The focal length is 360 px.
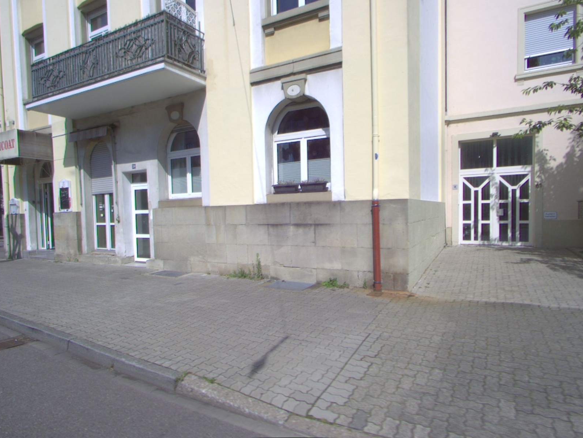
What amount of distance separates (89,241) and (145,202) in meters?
2.20

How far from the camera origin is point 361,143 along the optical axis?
6.49m

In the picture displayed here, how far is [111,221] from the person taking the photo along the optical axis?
10709 mm

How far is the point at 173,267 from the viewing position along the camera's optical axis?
8.81 meters

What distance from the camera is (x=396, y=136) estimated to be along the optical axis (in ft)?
20.2

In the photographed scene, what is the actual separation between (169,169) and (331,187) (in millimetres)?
4647

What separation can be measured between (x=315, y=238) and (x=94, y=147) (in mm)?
7872

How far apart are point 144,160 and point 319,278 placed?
572cm

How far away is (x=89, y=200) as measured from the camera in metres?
10.9

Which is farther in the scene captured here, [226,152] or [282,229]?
[226,152]

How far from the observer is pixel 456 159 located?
11194mm

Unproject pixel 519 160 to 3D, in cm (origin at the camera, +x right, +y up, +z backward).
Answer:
(673, 166, -1056)

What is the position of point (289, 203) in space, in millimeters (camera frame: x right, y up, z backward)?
(-44, 303, -7136)

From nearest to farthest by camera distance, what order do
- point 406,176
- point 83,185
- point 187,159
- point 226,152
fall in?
point 406,176
point 226,152
point 187,159
point 83,185

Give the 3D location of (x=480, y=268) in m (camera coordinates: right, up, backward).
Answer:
(4.02, -1.01, -7.58)

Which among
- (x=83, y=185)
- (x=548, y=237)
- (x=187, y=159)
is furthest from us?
(x=83, y=185)

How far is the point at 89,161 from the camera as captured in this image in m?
10.9

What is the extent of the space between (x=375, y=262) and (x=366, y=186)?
1327 mm

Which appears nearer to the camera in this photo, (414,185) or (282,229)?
(414,185)

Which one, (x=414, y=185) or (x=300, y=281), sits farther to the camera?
(x=300, y=281)

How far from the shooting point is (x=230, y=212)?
7.89 m

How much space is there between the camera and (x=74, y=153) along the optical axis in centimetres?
1086

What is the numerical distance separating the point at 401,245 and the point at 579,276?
139 inches
